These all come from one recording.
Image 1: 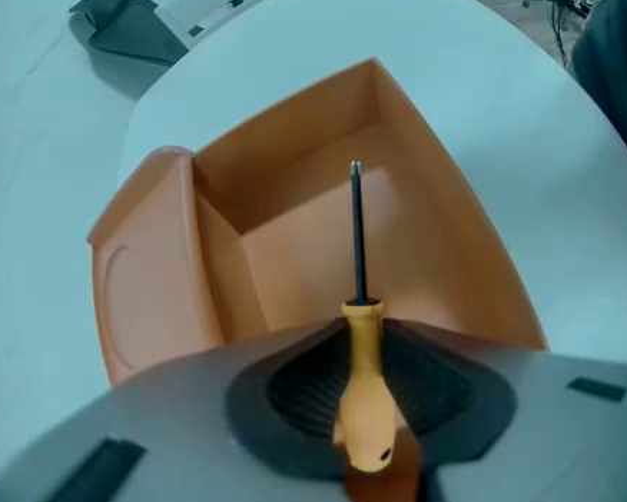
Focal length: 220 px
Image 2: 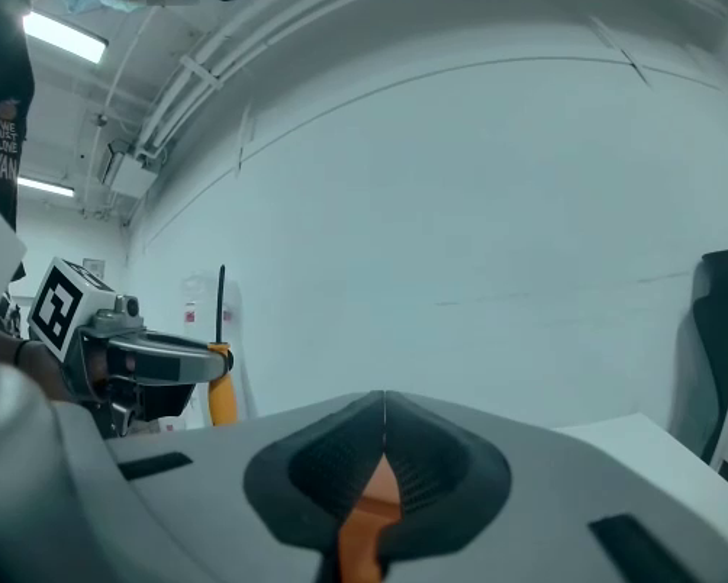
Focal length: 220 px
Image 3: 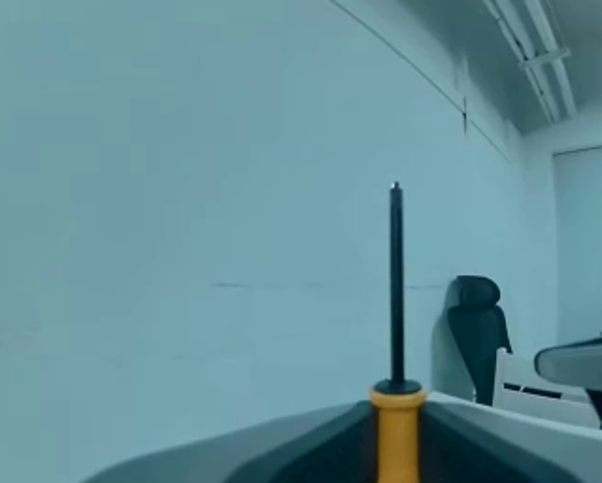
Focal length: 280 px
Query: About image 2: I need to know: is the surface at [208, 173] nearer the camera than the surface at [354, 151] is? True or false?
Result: false
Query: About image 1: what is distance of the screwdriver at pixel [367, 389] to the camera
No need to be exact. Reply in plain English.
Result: The distance between the camera and the screwdriver at pixel [367, 389] comes out to 104 millimeters.
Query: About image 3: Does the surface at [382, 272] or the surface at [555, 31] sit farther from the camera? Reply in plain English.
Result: Ranking the surface at [382, 272] and the surface at [555, 31] by depth, the farther comes out as the surface at [555, 31].
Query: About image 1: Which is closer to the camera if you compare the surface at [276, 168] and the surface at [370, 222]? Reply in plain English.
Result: The nearer to the camera, of the surface at [276, 168] and the surface at [370, 222], is the surface at [370, 222].
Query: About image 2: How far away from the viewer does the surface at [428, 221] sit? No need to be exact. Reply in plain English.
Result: The estimated depth of the surface at [428, 221] from the camera is 734 millimeters.
